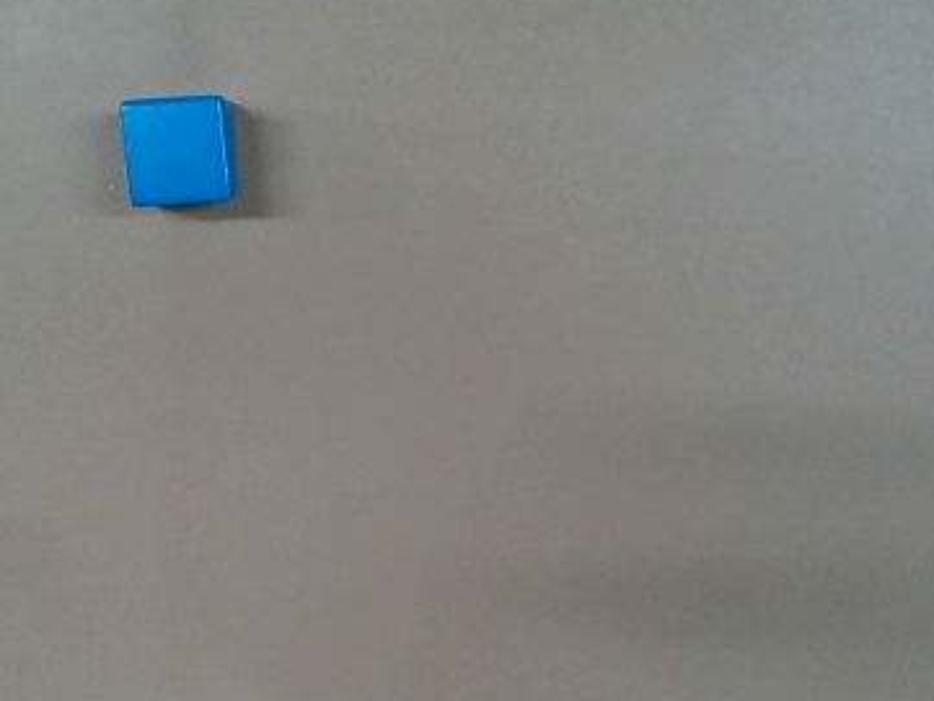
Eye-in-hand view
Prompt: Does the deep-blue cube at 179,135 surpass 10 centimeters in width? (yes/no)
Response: no

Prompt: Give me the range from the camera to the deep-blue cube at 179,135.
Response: 0.484 meters

